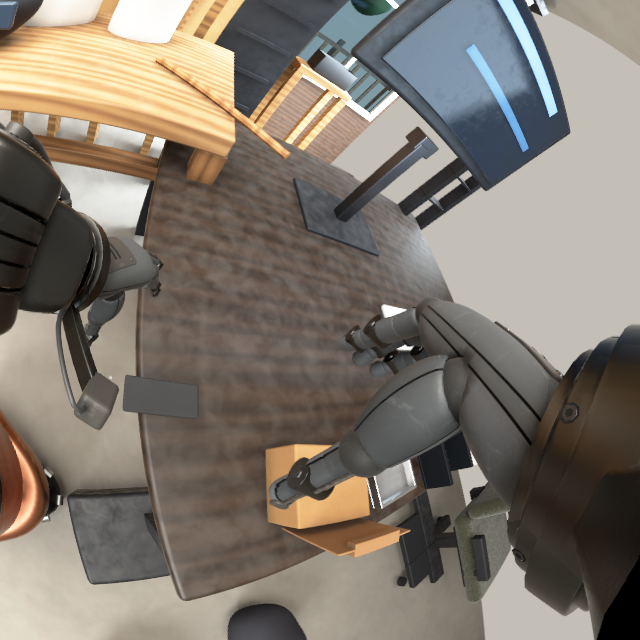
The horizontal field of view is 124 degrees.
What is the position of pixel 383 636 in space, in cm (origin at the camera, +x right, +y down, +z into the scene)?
(38.3, 190.7, 100.4)

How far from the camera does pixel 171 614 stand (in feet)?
2.010

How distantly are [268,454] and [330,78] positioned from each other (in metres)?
2.122

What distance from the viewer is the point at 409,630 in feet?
3.624

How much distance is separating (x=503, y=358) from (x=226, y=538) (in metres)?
0.508

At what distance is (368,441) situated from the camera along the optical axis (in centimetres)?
8.3

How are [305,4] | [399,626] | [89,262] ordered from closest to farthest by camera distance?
[89,262], [305,4], [399,626]

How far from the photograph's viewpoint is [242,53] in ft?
3.511

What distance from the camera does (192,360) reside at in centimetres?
48.9

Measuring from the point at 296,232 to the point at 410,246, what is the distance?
0.798 m

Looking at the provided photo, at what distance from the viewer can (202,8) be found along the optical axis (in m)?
1.079

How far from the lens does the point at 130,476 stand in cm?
83.2

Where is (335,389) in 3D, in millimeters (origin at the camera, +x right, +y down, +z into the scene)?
(36, 163, 680)

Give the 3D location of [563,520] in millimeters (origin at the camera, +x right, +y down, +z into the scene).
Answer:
(36, 30, 26)

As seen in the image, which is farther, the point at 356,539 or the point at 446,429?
the point at 356,539

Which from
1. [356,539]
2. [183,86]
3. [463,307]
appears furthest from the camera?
[183,86]

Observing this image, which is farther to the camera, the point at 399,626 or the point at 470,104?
the point at 399,626

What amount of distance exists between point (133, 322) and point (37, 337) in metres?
0.447

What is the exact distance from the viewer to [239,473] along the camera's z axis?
44.9 cm

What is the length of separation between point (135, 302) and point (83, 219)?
124.7cm

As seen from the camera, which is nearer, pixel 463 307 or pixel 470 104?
pixel 463 307

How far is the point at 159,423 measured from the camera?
402mm

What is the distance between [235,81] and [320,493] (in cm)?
185.3
